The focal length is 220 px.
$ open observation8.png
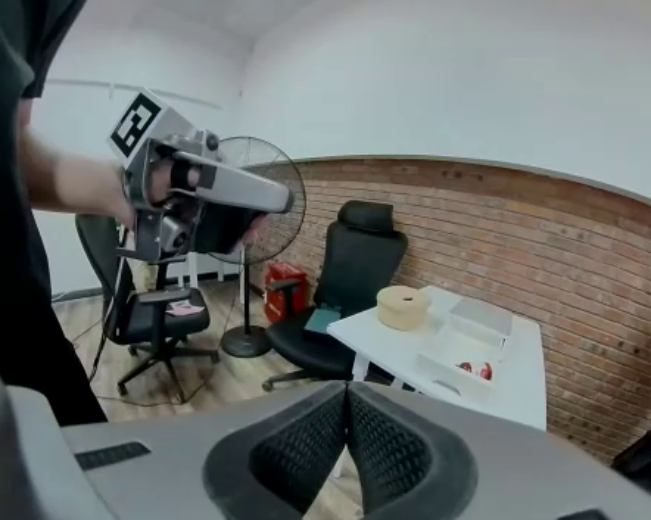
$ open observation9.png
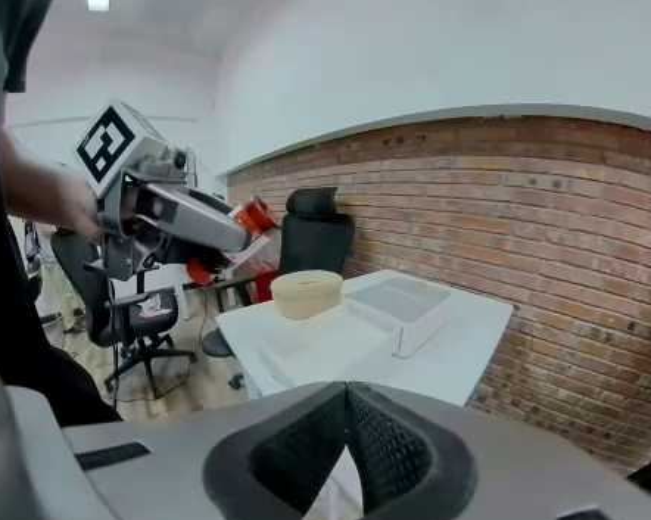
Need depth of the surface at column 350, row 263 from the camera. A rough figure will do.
1.3 m

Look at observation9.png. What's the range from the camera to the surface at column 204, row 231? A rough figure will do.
0.2 m

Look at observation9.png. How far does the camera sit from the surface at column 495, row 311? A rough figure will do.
0.6 m

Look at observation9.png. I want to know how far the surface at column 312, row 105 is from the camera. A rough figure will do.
1.2 m

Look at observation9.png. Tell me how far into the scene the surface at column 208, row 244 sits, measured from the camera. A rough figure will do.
0.2 m

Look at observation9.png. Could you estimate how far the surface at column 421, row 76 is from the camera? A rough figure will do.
0.7 m

